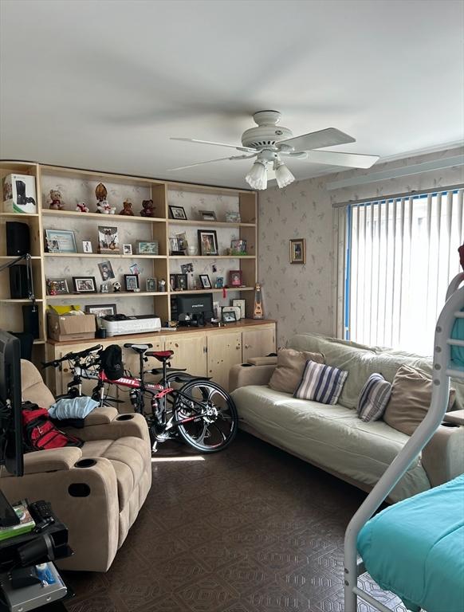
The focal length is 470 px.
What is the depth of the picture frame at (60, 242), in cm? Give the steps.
Opposite edges: (44, 241), (76, 241)
Physical size ≈ 29.9 cm
Apparent size = 76 − 44 = 32 px
Depth = focal length × physical size ÷ apparent size = 470 × 29.9 ÷ 32 = 439.2 cm
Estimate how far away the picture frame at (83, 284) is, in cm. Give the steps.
Opposite edges: (73, 285), (96, 285)
Physical size ≈ 23.0 cm
Apparent size = 96 − 73 = 23 px
Depth = focal length × physical size ÷ apparent size = 470 × 23.0 ÷ 23 = 470.0 cm
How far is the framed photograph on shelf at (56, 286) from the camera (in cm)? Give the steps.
Opposite edges: (46, 286), (68, 286)
Physical size ≈ 21.2 cm
Apparent size = 68 − 46 = 22 px
Depth = focal length × physical size ÷ apparent size = 470 × 21.2 ÷ 22 = 452.9 cm
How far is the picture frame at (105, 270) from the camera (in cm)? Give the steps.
Opposite edges: (103, 261), (109, 280)
Physical size ≈ 20.5 cm
Apparent size = √((109 − 103)² + (280 − 261)²) = 20 px
Depth = focal length × physical size ÷ apparent size = 470 × 20.5 ÷ 20 = 481.8 cm
